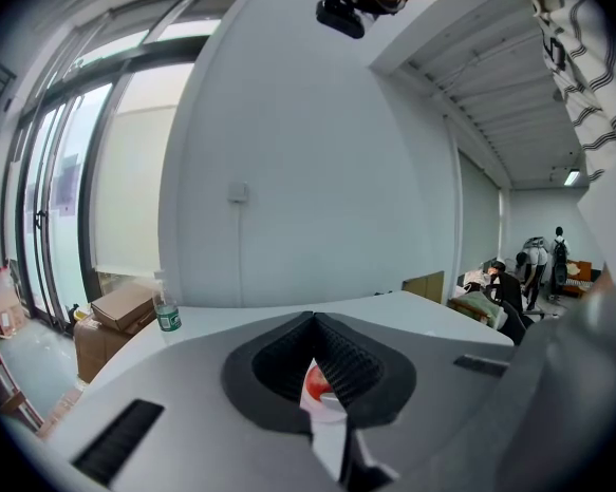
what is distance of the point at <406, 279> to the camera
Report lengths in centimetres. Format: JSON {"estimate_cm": 105.4}
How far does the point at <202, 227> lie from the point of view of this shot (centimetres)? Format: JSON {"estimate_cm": 63.2}
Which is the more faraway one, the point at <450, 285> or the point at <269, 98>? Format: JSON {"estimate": "point at <450, 285>"}
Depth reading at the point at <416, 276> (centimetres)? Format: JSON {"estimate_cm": 109.7}
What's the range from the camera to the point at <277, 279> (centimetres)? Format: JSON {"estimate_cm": 76.1}
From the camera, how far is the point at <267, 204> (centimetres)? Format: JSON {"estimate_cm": 70.8}
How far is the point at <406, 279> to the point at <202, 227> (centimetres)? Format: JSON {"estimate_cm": 130.1}
